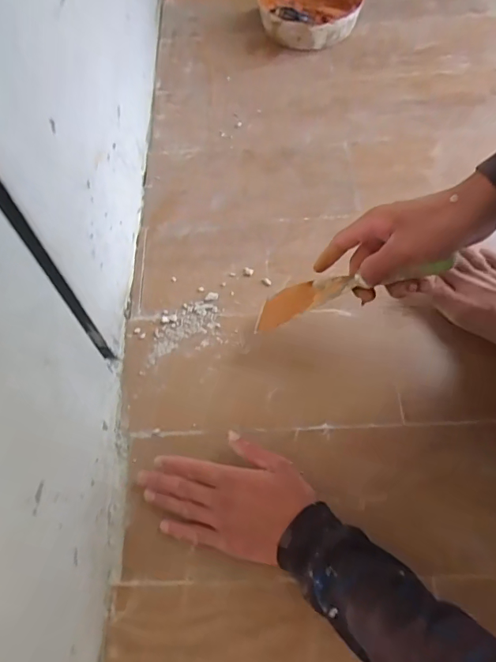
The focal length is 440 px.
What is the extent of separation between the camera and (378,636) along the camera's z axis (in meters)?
0.305

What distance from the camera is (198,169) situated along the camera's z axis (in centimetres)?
69.6

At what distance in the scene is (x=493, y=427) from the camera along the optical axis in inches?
19.06

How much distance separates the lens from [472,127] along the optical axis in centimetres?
72.4

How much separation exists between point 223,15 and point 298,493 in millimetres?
896

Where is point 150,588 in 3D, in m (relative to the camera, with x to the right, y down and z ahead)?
(-0.095, 0.251, 0.407)

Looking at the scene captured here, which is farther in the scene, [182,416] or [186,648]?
[182,416]

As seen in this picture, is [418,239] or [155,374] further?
[155,374]

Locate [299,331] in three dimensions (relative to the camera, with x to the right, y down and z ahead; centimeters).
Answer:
(6.2, 0.2, 54.4)

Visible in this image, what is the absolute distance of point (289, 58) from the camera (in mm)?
802

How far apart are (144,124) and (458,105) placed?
49.2cm

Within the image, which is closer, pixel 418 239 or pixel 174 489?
pixel 418 239

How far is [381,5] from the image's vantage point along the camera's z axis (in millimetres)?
881

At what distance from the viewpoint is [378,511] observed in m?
0.441

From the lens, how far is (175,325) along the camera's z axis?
21.64 inches

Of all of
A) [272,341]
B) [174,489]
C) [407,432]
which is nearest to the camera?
[174,489]

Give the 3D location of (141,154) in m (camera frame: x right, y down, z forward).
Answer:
(-0.159, -0.260, 0.668)

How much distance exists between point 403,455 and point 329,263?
21.7 cm

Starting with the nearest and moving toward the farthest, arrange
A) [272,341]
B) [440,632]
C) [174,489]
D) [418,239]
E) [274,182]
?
[440,632] < [418,239] < [174,489] < [272,341] < [274,182]

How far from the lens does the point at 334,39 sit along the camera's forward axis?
0.808 m

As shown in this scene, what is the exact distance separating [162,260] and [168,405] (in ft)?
0.696

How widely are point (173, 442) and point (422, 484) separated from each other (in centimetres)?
26.5

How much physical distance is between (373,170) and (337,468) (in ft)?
1.465
